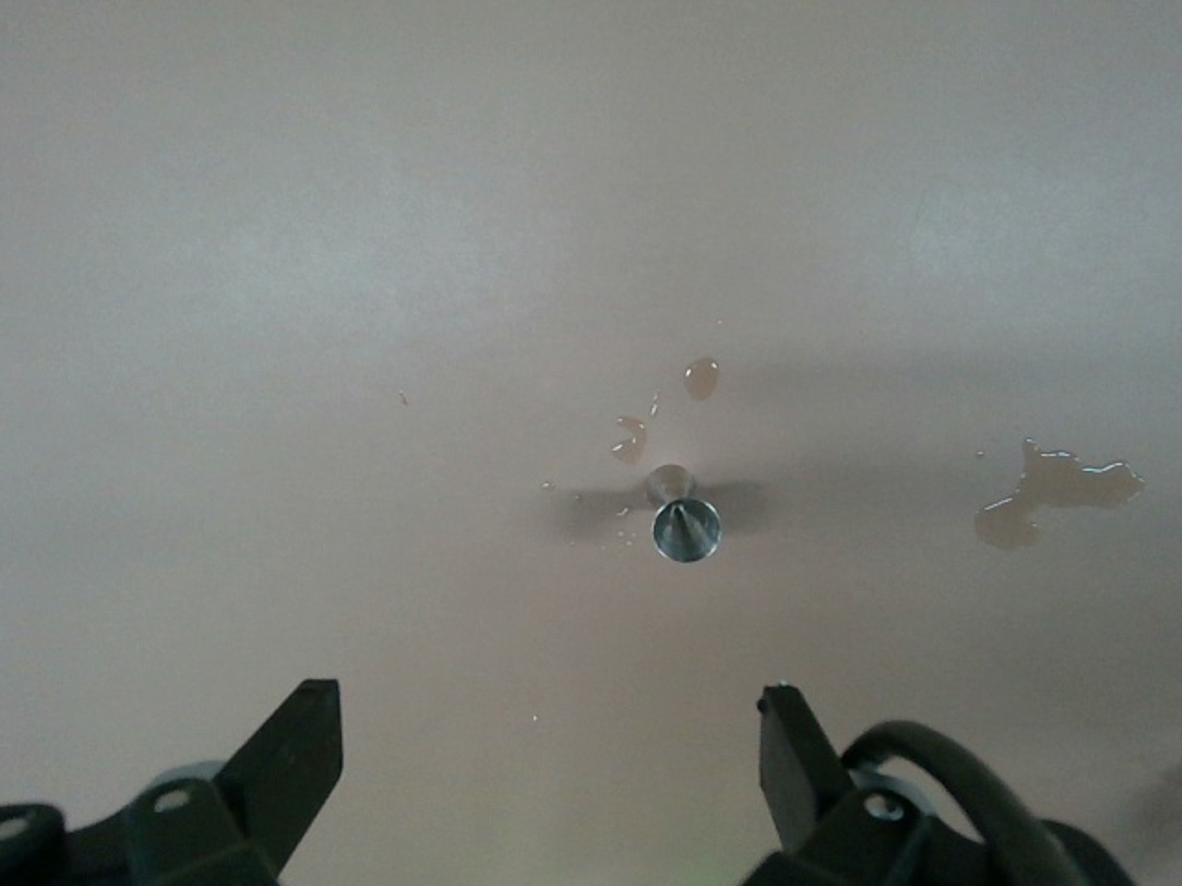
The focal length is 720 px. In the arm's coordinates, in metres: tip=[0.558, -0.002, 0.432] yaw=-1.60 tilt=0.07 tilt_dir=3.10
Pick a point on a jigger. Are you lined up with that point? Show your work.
Jigger: at (686, 530)
Where the gripper would land: (585, 443)
Error right in the picture: about 0.072 m
Error up in the picture: about -0.050 m
Picture right, in the arm's axes = (cos(yaw), sin(yaw)) = (cos(-1.60), sin(-1.60)) = (-0.029, -1.000)
Picture up, in the arm's axes = (-sin(yaw), cos(yaw)) = (1.000, -0.029)
Move = error right * picture right + error up * picture up = 0.072 * (-0.029, -1.000) + (-0.050) * (1.000, -0.029) = (-0.052, -0.071) m
Goal = tip + move = (0.558, -0.002) + (-0.052, -0.071) = (0.506, -0.073) m
Length of the move = sqrt((-0.052)^2 + (-0.071)^2) = 0.088 m
Lined up (within 0.02 m)? 0.088 >= 0.02, so no
